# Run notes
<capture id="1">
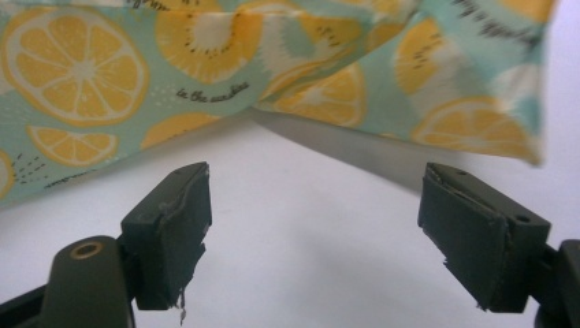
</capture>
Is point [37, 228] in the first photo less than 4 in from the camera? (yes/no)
No

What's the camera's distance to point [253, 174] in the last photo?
7.0 in

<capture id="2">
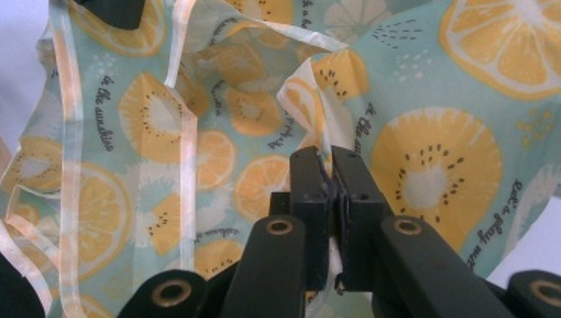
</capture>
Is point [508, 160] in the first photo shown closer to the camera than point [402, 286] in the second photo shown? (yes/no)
No

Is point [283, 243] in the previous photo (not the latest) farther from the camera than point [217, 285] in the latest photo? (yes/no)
Yes

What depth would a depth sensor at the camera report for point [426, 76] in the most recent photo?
3.8 in

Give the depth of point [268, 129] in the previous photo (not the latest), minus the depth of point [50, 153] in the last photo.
-1.7 in

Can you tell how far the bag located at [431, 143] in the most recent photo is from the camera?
3.8 in

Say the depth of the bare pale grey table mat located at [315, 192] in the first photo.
6.8 in

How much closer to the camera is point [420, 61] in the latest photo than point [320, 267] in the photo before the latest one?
2.2 in

